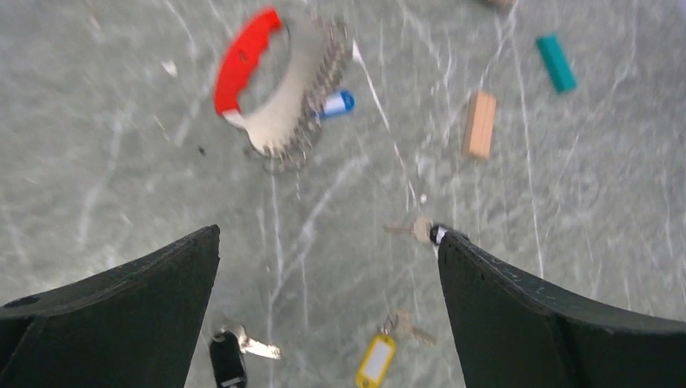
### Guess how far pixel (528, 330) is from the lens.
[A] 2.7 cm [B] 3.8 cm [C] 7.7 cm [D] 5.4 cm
[C] 7.7 cm

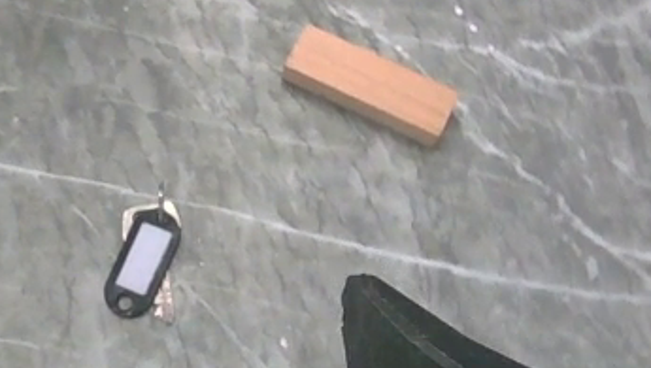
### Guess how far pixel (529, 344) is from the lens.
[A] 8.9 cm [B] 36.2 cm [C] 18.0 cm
[B] 36.2 cm

